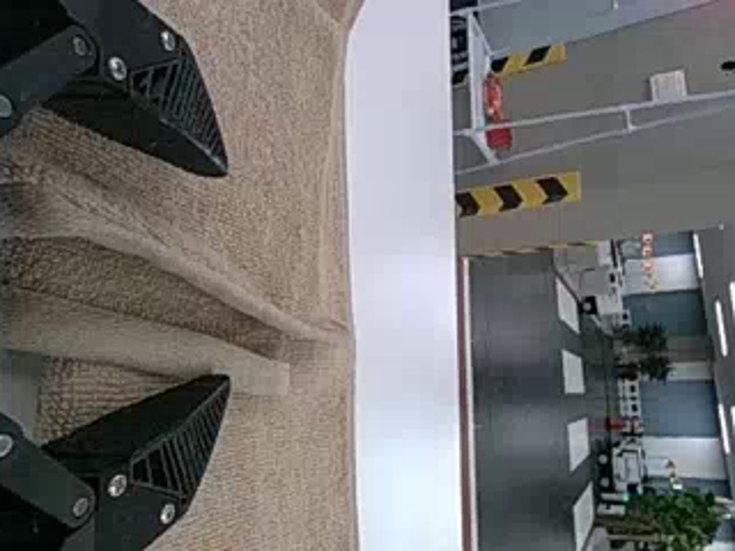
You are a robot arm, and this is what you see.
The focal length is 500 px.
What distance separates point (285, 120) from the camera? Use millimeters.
Estimated at 255 mm.
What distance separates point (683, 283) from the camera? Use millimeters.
Estimated at 11222 mm.
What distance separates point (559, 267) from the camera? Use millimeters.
Estimated at 6484 mm.
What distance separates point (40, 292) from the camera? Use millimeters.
Estimated at 154 mm.
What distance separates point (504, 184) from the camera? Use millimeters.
Estimated at 2098 mm.
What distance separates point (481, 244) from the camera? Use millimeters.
Estimated at 2683 mm.
